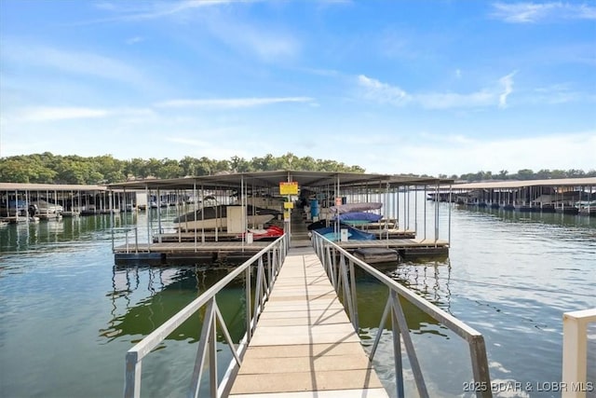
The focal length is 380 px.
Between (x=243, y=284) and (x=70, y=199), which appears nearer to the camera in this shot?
(x=243, y=284)

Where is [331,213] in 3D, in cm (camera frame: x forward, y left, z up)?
(2364, -207, -93)

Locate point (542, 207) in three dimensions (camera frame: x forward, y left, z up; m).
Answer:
(48.34, -31.35, -1.07)

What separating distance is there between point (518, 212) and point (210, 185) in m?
43.4

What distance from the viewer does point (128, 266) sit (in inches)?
609

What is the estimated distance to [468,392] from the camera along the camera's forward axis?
5.89 metres

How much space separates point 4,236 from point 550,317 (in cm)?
3259

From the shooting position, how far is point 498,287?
12.1m

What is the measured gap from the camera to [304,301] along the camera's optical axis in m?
6.59

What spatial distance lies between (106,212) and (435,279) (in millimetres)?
46645

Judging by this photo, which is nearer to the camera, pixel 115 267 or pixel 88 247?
pixel 115 267

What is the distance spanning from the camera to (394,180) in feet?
60.5

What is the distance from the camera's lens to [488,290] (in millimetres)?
11773

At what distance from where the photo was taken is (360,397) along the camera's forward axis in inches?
127

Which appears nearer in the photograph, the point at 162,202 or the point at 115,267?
the point at 115,267

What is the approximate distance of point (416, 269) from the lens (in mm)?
14891

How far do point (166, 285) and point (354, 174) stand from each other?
815cm

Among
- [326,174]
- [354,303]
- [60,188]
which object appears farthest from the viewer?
[60,188]

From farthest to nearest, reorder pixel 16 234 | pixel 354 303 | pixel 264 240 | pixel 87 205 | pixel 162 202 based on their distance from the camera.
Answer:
pixel 162 202 > pixel 87 205 > pixel 16 234 > pixel 264 240 > pixel 354 303

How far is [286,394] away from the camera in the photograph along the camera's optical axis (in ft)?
11.0

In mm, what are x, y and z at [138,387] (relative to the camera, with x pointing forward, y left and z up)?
(1825, 773, -911)

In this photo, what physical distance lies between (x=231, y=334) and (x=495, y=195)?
213ft

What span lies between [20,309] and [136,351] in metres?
11.5
